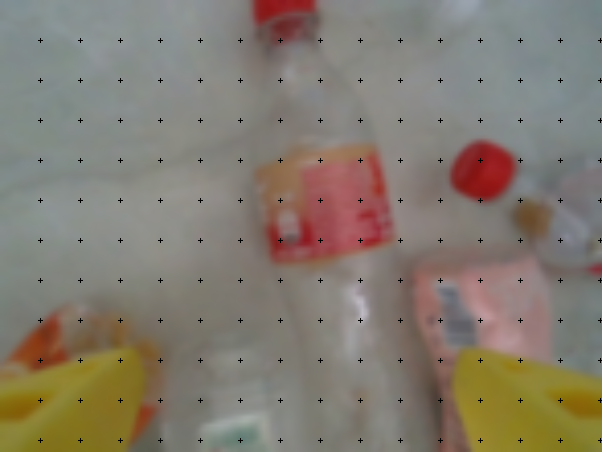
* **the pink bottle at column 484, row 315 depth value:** 16.9cm
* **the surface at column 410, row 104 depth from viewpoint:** 22.8cm
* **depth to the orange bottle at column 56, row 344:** 13.8cm
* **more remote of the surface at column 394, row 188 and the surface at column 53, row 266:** the surface at column 394, row 188
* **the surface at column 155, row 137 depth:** 19.6cm
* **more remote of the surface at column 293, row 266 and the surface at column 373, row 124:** the surface at column 373, row 124
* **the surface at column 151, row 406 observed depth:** 13.8cm
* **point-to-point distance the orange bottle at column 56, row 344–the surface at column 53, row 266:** 6.2cm
